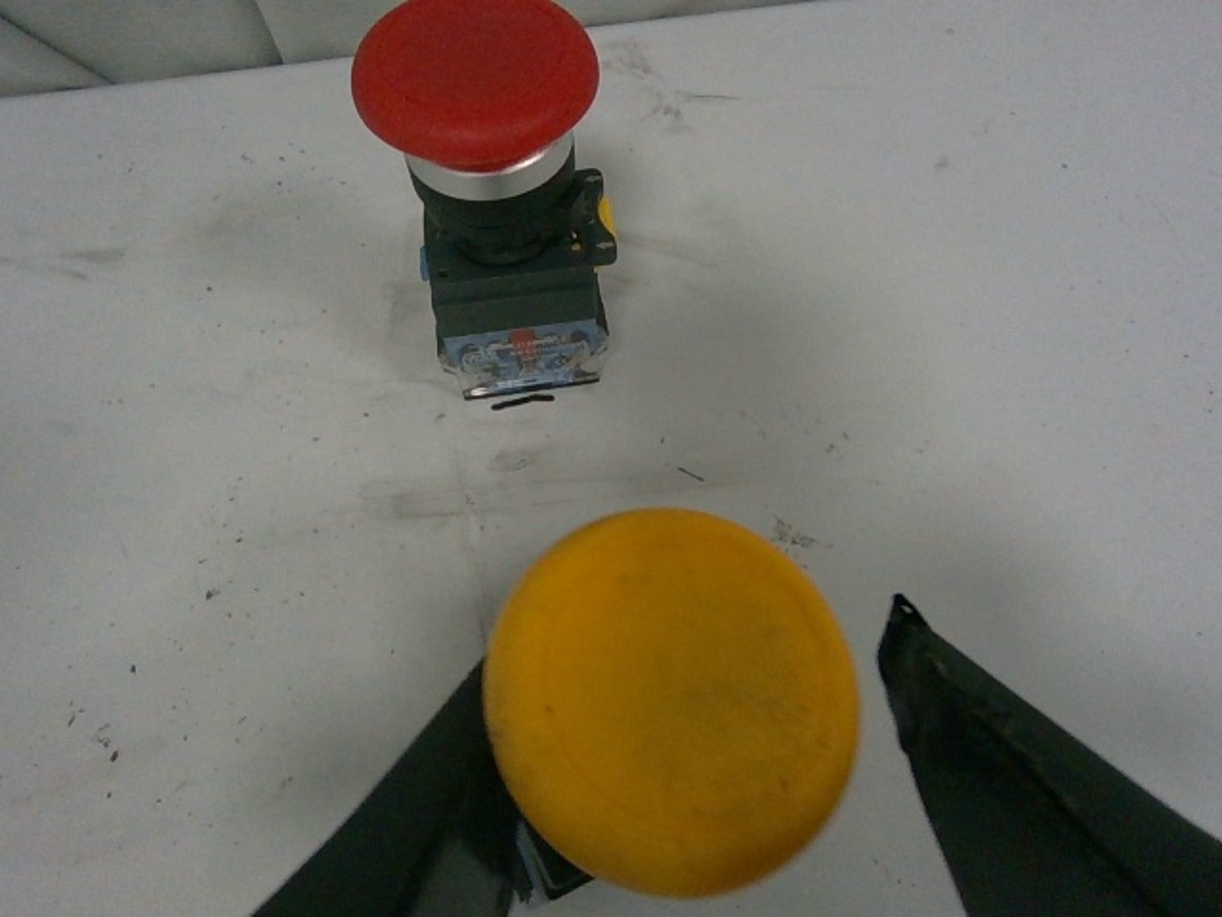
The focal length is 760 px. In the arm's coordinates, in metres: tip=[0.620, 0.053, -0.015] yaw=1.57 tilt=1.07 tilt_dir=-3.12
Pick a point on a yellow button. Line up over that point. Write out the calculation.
Yellow button: pixel (673, 686)
Where the gripper would land: (672, 638)
Offset right in the image ≈ -0.001 m
Offset up in the image ≈ -0.013 m
Image right, in the arm's axes = (cos(yaw), sin(yaw)) = (cos(1.57), sin(1.57)) = (0.001, 1.000)
Image up, in the arm's axes = (-sin(yaw), cos(yaw)) = (-1.000, 0.001)
Move = offset right × image right + offset up × image up = -0.001 × (0.001, 1.000) + (-0.013) × (-1.000, 0.001) = (0.013, -0.001) m
Target = tip + move = (0.620, 0.053) + (0.013, -0.001) = (0.633, 0.052) m
Distance to move = √(0.013² + (-0.001)²) = 0.013 m
Lined up already (within 0.02 m)? 0.013 < 0.02, so yes
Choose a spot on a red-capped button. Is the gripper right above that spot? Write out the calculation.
Red-capped button: pixel (468, 85)
Where the gripper would land: (672, 638)
Offset right in the image ≈ -0.030 m
Offset up in the image ≈ 0.076 m
Image right, in the arm's axes = (cos(yaw), sin(yaw)) = (cos(1.57), sin(1.57)) = (0.001, 1.000)
Image up, in the arm's axes = (-sin(yaw), cos(yaw)) = (-1.000, 0.001)
Move = offset right × image right + offset up × image up = -0.030 × (0.001, 1.000) + 0.076 × (-1.000, 0.001) = (-0.076, -0.030) m
Target = tip + move = (0.620, 0.053) + (-0.076, -0.030) = (0.544, 0.023) m
Distance to move = √((-0.076)² + (-0.030)²) = 0.082 m
Lined up (within 0.02 m)? 0.082 ≥ 0.02, so no
